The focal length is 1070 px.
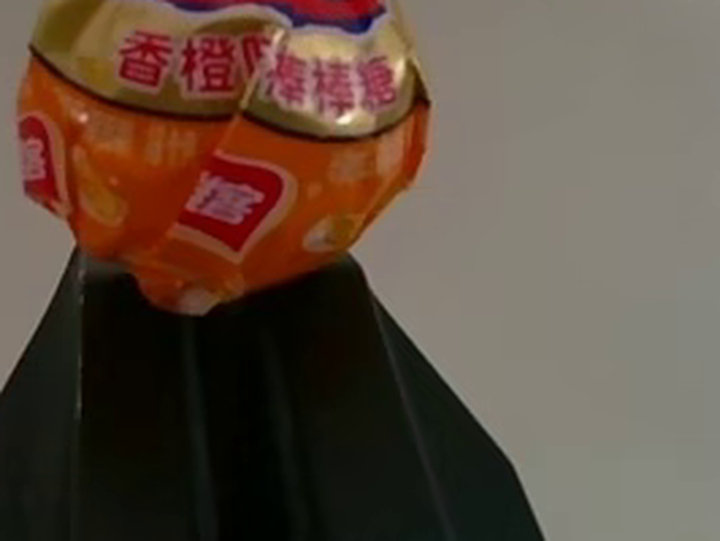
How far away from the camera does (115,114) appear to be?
0.067 meters

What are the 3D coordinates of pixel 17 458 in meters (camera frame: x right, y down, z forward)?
(-0.021, 0.011, 0.063)

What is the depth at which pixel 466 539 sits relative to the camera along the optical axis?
0.216 ft

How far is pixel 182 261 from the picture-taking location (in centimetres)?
7.1

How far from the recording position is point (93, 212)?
7.0 cm

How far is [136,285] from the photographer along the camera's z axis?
0.073 metres

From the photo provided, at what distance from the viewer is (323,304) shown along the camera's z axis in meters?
0.075

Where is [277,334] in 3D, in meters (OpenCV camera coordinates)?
(-0.006, 0.004, 0.072)

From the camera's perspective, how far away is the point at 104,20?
6.8cm

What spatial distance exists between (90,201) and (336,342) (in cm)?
1.9

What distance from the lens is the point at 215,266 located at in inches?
2.80

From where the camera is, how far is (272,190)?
2.71 inches

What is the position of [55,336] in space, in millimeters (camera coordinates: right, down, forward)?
(-20, 5, 70)
